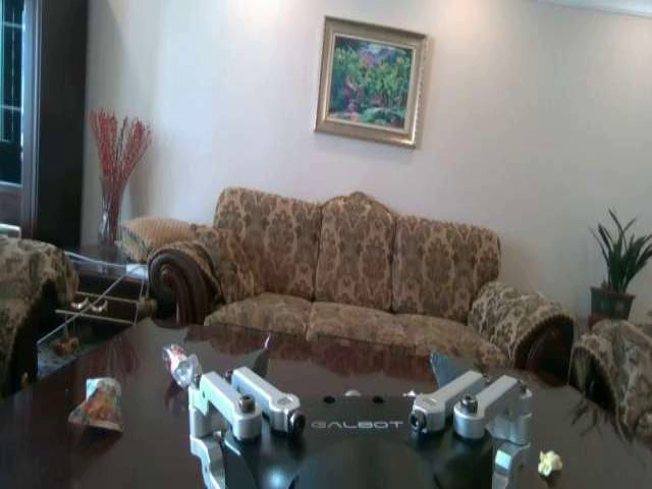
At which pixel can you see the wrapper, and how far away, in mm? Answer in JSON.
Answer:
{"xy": [100, 400], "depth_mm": 684}

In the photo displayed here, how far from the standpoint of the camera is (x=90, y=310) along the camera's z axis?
1853 millimetres

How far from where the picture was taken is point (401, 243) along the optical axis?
7.851ft

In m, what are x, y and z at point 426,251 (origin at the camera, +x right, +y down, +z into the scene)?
(0.690, 0.011, 2.360)

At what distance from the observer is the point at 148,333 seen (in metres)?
1.192

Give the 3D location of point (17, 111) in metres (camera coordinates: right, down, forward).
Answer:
(-2.142, -0.706, 2.258)

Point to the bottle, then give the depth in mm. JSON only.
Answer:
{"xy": [182, 365], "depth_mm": 877}

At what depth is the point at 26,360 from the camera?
4.100 feet

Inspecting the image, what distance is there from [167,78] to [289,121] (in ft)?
3.294

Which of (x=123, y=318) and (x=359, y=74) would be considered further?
(x=359, y=74)

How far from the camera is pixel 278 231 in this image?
2368 mm

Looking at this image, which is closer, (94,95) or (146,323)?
(146,323)

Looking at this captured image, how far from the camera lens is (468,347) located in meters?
1.778

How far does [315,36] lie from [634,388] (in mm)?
2526

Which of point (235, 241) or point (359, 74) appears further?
point (359, 74)

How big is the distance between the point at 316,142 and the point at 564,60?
2052 mm

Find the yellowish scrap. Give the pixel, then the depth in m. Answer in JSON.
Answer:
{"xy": [550, 464], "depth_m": 0.761}

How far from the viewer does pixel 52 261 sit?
1317mm

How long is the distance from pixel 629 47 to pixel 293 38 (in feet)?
8.779

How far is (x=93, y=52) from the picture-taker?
2598mm
